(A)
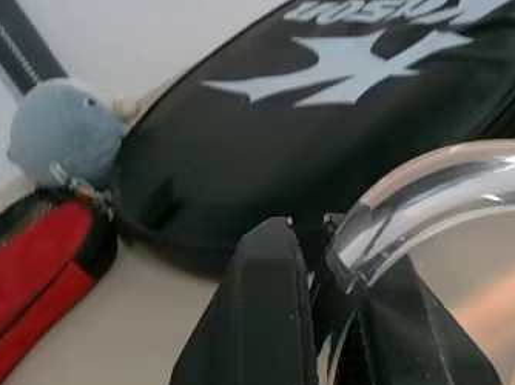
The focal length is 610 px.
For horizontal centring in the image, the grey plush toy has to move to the right.
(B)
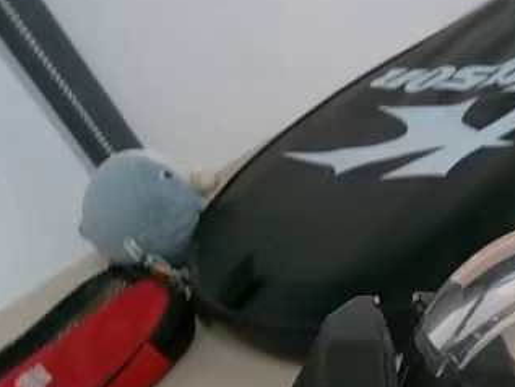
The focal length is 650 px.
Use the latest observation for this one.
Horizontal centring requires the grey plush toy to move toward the right.
